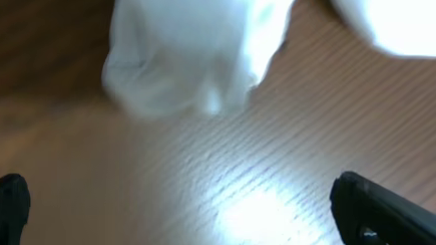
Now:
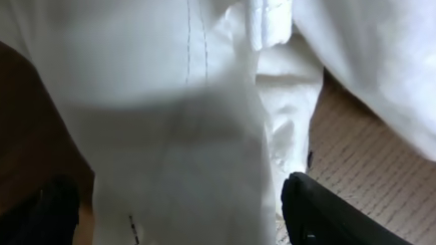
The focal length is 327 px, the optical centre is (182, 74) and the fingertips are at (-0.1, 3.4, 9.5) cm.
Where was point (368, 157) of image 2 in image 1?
[331, 51]
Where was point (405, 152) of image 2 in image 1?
[362, 51]
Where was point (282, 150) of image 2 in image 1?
[262, 24]
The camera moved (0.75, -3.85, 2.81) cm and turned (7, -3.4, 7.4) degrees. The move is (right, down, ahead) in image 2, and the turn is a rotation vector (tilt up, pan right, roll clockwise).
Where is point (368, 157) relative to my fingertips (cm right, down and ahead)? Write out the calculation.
Match in image 1: (331, 51)
Lens distortion: small
With the camera's turn undone = (331, 51) rotated by (-7, 3.4, -7.4) degrees = (353, 70)
Parallax in y = 70 − 157 = -87 px
Pixels from centre = 70 − 74 = -4 px
Depth = (focal length × move down − pixels from centre × move ahead) / parallax = (327 × (-3.85) − (-4) × 2.81) / (-87) = (-1258.95 − (-11.24)) / (-87) = -1247.71 / (-87) = 14.3 cm
Right of the camera = (x − centre x) × depth / focal length = (368 − 182) × 14.3 / 327 = 8.1 cm
Down from the camera = (y − centre y) × depth / focal length = (157 − 74) × 14.3 / 327 = 3.6 cm
Offset = (right, down, depth) − fingertips = (8.1, 3.6, 14.3) − (-0.1, 3.4, 9.5) = (8.2, 0.2, 4.8) cm
Between the fingers? no
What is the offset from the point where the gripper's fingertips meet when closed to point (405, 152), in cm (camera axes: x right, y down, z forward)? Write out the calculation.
Match in image 1: (362, 51)
Lens distortion: small
With the camera's turn undone = (362, 51) rotated by (-7, 3.4, -7.4) degrees = (385, 66)
Parallax in y = 66 − 152 = -86 px
Pixels from centre = 66 − 74 = -8 px
Depth = (focal length × move down − pixels from centre × move ahead) / parallax = (327 × (-3.85) − (-8) × 2.81) / (-86) = (-1258.95 − (-22.48)) / (-86) = -1236.47 / (-86) = 14.4 cm
Right of the camera ≈ 10.0 cm
Down from the camera ≈ 3.4 cm
Offset = (right, down, depth) − fingertips = (10.0, 3.4, 14.4) − (-0.1, 3.4, 9.5) = (10.1, 0.0, 4.9) cm
Between the fingers? no
